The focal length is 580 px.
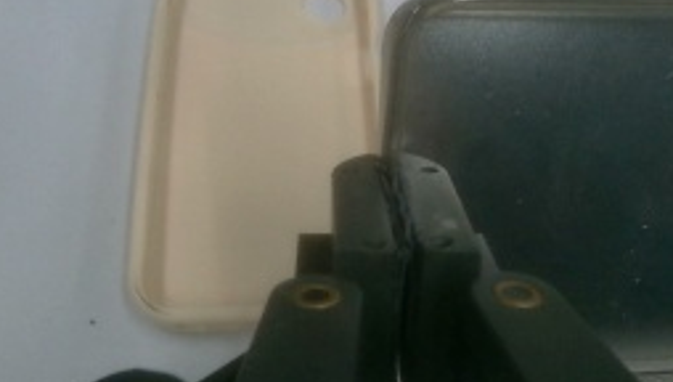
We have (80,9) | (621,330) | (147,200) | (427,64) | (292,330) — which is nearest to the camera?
(292,330)

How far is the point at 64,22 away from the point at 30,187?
68 millimetres

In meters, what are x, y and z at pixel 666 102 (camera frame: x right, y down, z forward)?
(0.078, -0.021, 0.135)

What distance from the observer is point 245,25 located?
22.0 cm

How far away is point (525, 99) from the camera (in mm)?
129

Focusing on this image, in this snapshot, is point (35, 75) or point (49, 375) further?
point (35, 75)

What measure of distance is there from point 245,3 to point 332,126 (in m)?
0.06

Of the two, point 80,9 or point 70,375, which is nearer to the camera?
point 70,375

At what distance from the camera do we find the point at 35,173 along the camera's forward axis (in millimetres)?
186

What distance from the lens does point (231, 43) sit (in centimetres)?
21.6

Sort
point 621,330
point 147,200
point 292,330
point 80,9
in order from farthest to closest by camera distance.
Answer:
point 80,9 → point 147,200 → point 621,330 → point 292,330

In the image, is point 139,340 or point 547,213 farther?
point 139,340

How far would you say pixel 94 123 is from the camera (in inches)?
7.71

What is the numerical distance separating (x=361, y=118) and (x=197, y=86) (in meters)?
0.06

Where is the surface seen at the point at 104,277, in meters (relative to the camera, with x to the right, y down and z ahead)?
(-0.070, 0.026, 0.175)

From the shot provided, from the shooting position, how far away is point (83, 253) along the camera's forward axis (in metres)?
0.18

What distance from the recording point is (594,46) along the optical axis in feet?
0.41

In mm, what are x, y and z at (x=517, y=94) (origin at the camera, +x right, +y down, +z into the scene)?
(40, -22, 128)

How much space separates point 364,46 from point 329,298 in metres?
0.17

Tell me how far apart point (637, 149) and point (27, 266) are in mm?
173

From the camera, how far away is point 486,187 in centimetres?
13.7

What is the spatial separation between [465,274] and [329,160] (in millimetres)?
127

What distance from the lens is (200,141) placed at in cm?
19.7
